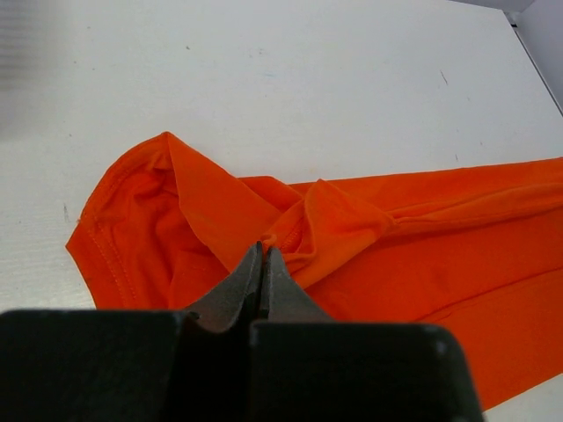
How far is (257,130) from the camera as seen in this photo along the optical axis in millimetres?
353

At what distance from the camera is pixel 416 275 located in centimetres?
35.3

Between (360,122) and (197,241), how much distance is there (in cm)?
24.3

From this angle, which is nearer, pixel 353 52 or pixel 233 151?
pixel 233 151

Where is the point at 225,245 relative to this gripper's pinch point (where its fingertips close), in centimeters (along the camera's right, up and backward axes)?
(-3.4, -0.6, -10.5)

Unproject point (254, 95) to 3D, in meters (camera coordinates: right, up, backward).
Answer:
(-0.027, 0.126, -0.368)

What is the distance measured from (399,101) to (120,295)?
39.4 centimetres

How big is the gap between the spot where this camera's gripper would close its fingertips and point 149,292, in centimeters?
15.0

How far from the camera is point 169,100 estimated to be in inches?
13.00

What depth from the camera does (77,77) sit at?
30.7 cm

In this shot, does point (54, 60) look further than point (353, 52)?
No

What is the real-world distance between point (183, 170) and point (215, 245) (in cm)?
6.6

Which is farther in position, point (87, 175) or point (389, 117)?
point (389, 117)

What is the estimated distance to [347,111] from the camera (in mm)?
407

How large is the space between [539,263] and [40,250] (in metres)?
0.530

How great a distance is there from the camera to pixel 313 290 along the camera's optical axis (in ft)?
1.003

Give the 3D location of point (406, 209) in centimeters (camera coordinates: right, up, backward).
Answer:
(13.6, 0.4, -36.8)

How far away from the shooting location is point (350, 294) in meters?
0.319

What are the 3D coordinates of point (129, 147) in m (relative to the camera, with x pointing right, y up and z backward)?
(-0.132, 0.058, -0.300)

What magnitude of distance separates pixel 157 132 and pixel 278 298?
26.9 cm

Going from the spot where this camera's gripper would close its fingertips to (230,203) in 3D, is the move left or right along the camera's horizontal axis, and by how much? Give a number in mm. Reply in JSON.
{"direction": "left", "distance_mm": 34}

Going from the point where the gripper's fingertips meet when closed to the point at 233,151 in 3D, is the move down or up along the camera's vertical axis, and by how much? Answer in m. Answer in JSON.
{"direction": "up", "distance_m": 0.077}

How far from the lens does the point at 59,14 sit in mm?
324

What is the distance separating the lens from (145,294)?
257 millimetres

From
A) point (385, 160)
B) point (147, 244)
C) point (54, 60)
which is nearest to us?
point (147, 244)

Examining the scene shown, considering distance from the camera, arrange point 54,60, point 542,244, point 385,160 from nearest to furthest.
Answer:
point 54,60 → point 385,160 → point 542,244

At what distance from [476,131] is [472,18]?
26.2cm
